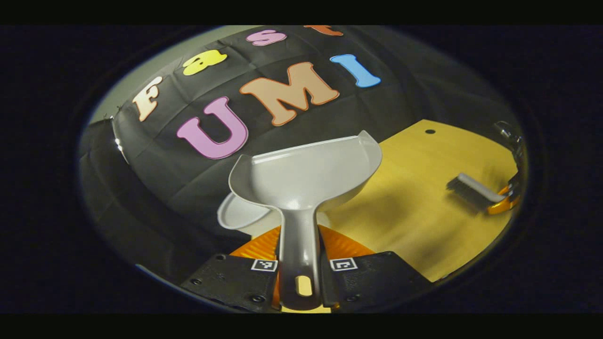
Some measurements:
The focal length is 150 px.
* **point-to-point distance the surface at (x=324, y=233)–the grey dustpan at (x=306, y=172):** 10.5 cm
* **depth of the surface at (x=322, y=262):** 7.5 cm
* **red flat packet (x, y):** no red flat packet visible
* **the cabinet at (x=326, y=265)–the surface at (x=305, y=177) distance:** can't see any cabinet
